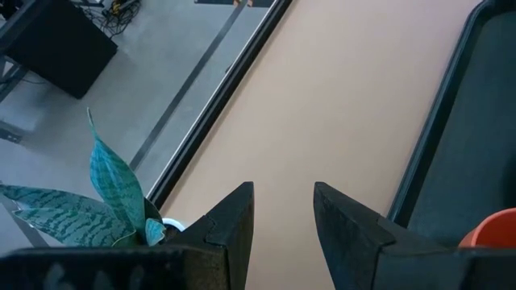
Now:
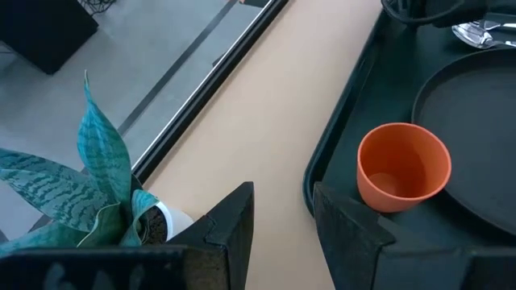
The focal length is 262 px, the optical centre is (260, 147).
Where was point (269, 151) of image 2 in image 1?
[285, 159]
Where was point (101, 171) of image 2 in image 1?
[115, 200]
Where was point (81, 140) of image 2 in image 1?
[93, 173]
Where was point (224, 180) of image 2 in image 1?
hidden
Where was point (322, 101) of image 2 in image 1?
[335, 102]
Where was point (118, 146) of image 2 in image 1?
[127, 176]
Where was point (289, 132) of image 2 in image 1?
[304, 137]
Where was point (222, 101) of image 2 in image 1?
[234, 111]
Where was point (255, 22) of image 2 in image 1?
[261, 27]
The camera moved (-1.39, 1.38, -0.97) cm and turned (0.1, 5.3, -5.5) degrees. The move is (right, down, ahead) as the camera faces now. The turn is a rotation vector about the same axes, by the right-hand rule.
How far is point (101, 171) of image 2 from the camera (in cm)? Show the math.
Match in image 1: (115, 200)
Lens distortion: small
Without the rotation = (115, 200) rotated by (-0.1, -5.3, 5.5) degrees = (77, 187)
Parallax in x = 77 - 101 = -24 px
Pixels from centre = 77 - 260 = -183 px
Depth = (focal length * move right - pixels from centre * move ahead) / parallax = (262 * (-1.39) - (-183) * (-0.97)) / (-24) = (-364.18 - 177.51) / (-24) = -541.69 / (-24) = 22.6 cm
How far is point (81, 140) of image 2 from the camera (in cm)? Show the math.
Match in image 1: (93, 173)
Lens distortion: small
Without the rotation = (93, 173) rotated by (-0.1, -5.3, 5.5) degrees = (55, 157)
Parallax in x = 55 - 81 = -26 px
Pixels from centre = 55 - 260 = -205 px
Depth = (focal length * move right - pixels from centre * move ahead) / parallax = (262 * (-1.39) - (-205) * (-0.97)) / (-26) = (-364.18 - 198.85) / (-26) = -563.03 / (-26) = 21.7 cm
